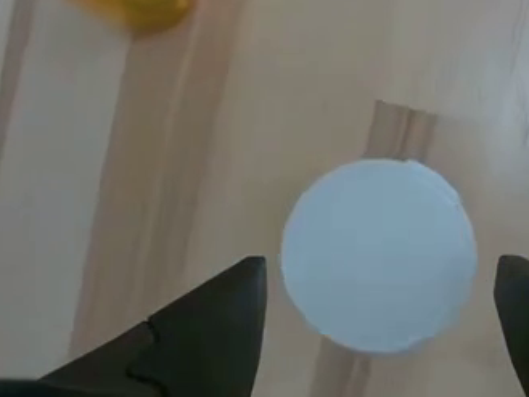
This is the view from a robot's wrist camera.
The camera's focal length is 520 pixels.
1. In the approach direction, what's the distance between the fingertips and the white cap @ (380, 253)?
The fingertips would draw even with the white cap @ (380, 253) after a forward move of 1.1 cm.
